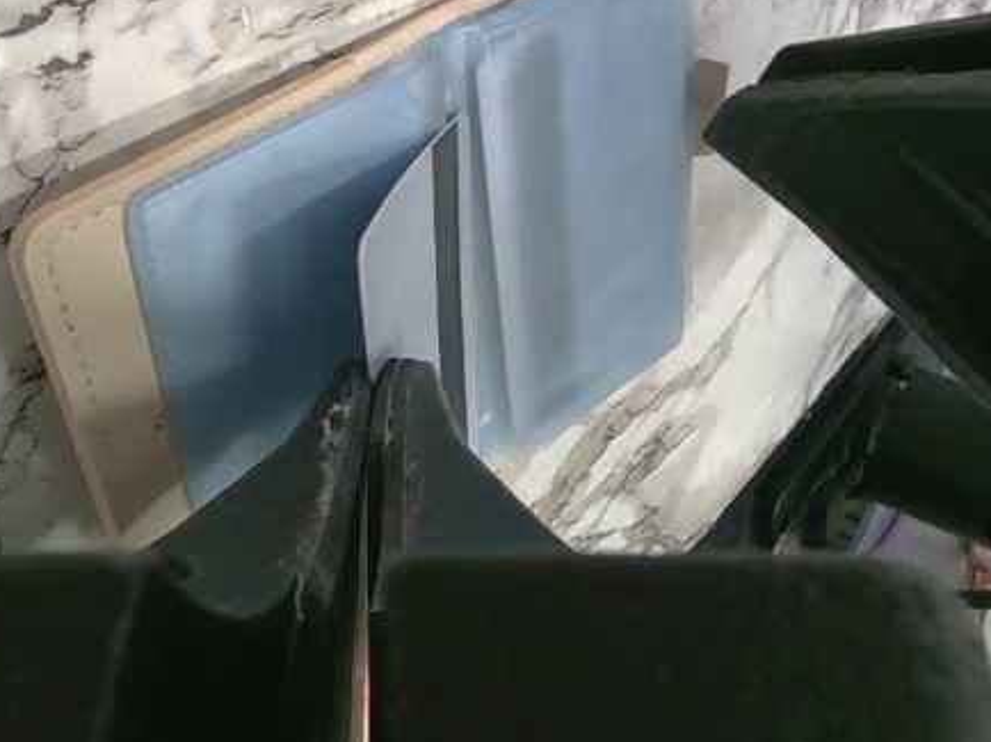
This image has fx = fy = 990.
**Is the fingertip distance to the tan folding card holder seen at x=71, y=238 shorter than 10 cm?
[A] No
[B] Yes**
[B] Yes

